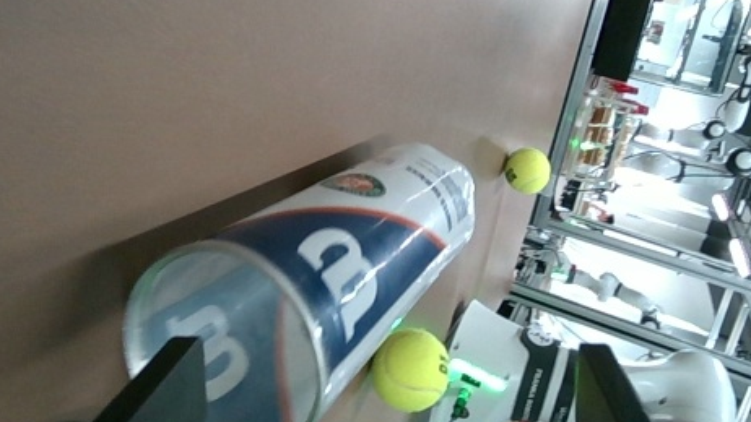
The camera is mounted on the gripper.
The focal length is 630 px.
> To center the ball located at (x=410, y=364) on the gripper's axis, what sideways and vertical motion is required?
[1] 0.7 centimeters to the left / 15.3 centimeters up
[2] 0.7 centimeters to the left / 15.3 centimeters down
[2]
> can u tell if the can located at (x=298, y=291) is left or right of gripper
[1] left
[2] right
[1]
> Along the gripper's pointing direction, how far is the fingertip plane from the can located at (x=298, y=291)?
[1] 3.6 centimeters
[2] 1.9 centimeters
[1]
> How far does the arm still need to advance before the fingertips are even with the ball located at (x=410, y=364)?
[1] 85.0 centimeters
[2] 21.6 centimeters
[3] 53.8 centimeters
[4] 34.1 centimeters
[4]
